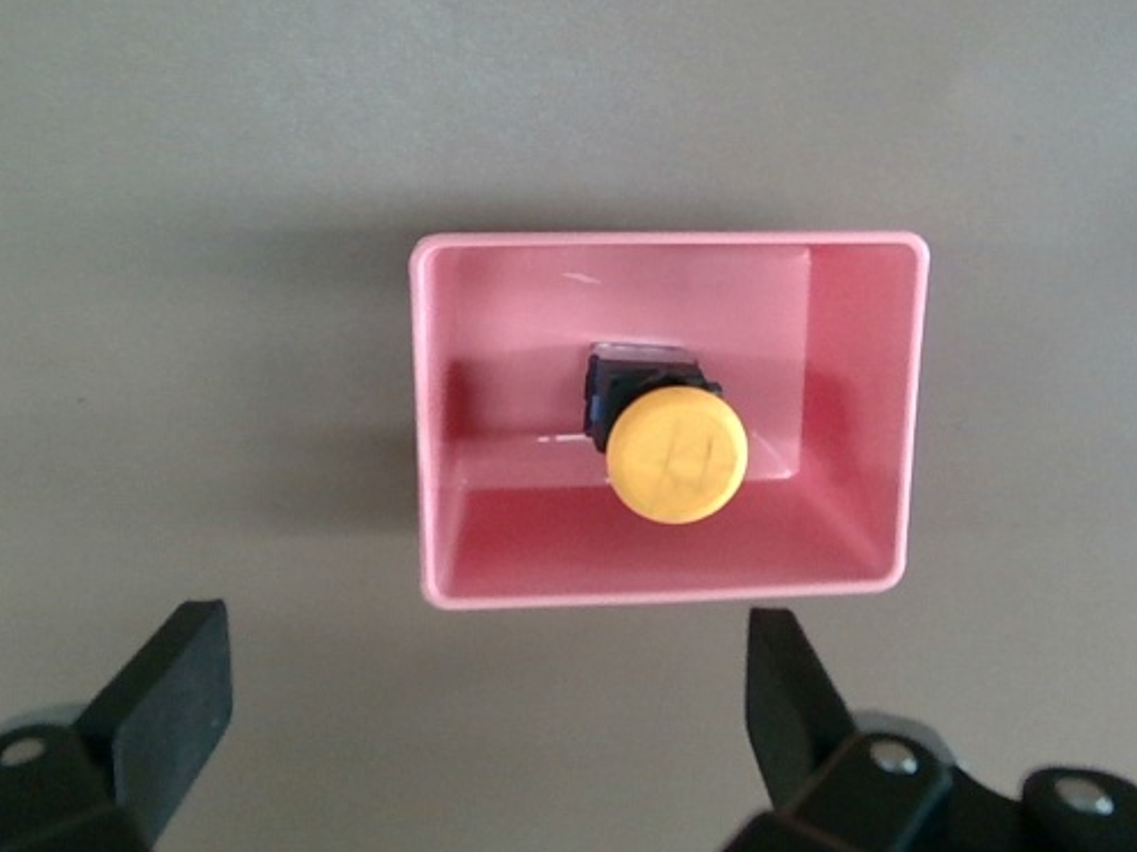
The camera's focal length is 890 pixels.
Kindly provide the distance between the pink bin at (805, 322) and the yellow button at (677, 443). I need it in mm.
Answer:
106 millimetres.
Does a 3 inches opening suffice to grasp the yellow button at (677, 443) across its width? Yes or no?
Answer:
Yes.
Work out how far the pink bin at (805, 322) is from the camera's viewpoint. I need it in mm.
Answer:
321 millimetres.
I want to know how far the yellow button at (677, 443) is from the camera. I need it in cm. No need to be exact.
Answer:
24 centimetres.
